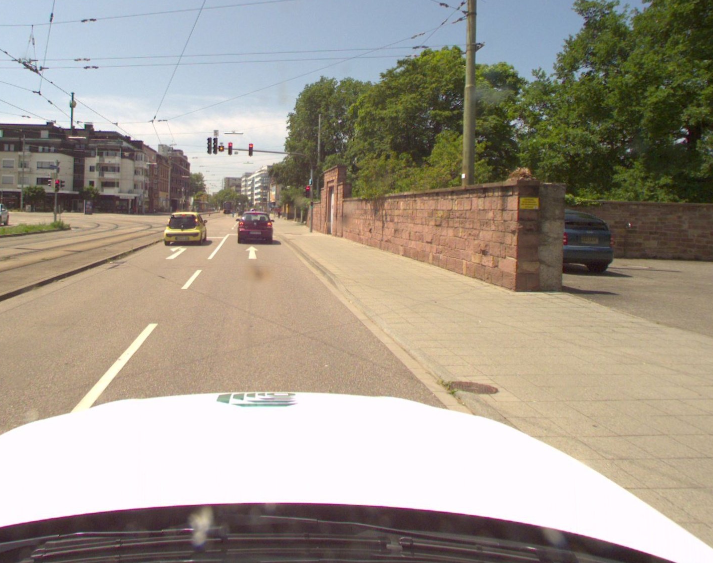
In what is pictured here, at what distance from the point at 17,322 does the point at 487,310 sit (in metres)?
6.72

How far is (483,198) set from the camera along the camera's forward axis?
10508mm

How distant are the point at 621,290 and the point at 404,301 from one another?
4.37 m

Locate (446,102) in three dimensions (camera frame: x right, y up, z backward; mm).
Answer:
(5320, 10833, -30260)

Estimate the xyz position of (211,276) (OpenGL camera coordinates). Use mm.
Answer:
(-3349, 80, -10791)

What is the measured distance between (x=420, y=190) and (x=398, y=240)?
2.00 m

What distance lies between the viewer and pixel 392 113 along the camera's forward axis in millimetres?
29221

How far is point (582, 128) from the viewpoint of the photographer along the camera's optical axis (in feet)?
94.0

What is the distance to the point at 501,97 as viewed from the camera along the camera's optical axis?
3157cm

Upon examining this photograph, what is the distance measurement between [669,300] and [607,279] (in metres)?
2.96

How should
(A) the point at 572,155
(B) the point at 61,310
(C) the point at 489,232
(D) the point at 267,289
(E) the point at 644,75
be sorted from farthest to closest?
1. (A) the point at 572,155
2. (E) the point at 644,75
3. (C) the point at 489,232
4. (D) the point at 267,289
5. (B) the point at 61,310

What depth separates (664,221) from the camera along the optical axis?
18.7 meters

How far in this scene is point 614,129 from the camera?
28334 millimetres

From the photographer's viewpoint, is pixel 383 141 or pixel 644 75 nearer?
pixel 644 75

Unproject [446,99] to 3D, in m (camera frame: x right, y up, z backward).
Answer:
(5.37, 11.16, -30.65)

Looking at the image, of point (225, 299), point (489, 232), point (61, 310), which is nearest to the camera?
point (61, 310)

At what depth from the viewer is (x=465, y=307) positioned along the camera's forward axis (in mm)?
7982

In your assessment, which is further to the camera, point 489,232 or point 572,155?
point 572,155

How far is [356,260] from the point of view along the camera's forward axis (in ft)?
45.7

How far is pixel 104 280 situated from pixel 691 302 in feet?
35.4

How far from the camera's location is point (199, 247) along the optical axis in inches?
739

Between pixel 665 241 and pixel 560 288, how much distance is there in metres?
11.1

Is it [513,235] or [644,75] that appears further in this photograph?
[644,75]
